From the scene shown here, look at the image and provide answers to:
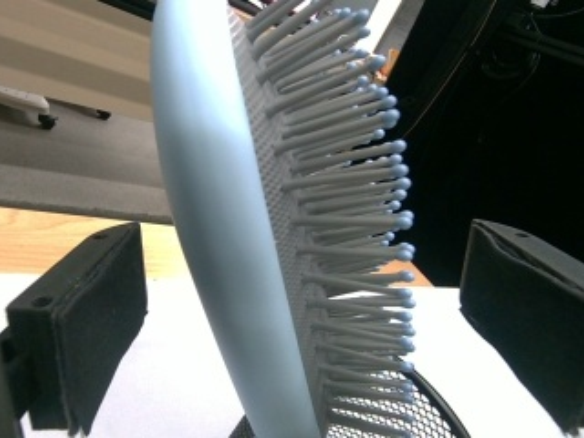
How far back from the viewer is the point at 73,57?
42.35 inches

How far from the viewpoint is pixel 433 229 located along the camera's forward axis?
144.9 centimetres

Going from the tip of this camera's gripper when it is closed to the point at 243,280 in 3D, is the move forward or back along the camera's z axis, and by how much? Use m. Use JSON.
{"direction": "back", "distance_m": 0.049}

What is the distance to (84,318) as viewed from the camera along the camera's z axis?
66 millimetres

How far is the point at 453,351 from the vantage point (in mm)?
390

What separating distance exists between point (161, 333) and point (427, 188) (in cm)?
136.2

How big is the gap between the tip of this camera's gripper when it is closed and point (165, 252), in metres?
0.248

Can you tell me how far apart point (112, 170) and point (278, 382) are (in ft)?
5.495

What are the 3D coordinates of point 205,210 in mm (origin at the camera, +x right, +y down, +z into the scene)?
(-13, -1, 59)

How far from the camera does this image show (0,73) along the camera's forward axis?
3.372 ft

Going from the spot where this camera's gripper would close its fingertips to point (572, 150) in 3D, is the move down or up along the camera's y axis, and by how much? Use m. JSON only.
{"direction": "up", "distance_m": 0.193}

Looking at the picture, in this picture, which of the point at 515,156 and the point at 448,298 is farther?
the point at 515,156

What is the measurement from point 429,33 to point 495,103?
32.1cm

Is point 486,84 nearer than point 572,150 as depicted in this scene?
No

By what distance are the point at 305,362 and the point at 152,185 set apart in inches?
65.11

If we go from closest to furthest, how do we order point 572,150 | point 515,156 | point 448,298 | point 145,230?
point 145,230
point 448,298
point 572,150
point 515,156

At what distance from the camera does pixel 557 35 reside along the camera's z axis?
1.152 meters

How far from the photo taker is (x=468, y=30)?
3.893 feet

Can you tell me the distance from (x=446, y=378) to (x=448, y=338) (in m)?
0.063

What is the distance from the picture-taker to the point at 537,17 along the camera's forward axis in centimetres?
118.5

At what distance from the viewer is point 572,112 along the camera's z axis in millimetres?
1125

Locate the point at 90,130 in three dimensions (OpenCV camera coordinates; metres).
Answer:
(-0.924, -0.406, 1.746)

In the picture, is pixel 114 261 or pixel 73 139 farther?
pixel 73 139

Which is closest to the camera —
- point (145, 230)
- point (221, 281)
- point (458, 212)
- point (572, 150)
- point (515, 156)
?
point (221, 281)

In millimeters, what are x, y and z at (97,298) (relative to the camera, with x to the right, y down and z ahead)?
(-36, 15, 71)

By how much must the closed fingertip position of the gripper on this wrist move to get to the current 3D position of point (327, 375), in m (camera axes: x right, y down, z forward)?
(0.005, 0.022, -0.039)

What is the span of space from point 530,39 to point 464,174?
425mm
